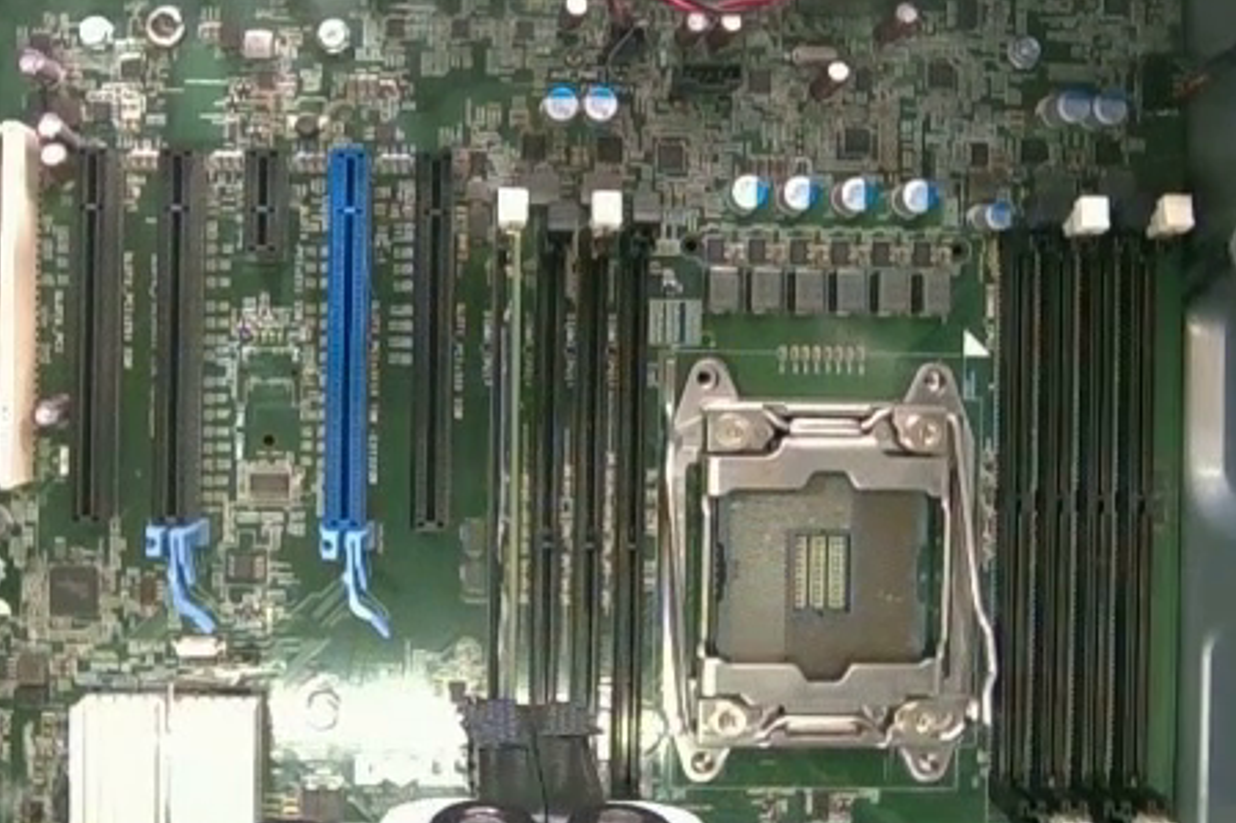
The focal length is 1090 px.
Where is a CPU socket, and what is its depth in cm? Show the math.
Location: (821, 560)
Edges: (827, 403), (827, 744)
Apparent span = 744 - 403 = 341 px
Real span: about 8.3 cm
Distance from the camera = focal length * real span / apparent span = 1090 * 8.3 / 341 = 26.5 cm
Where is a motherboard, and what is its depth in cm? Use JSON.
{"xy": [411, 353], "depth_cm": 26.6}
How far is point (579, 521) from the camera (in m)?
0.265
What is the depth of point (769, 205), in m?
0.267
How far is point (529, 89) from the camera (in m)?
0.267
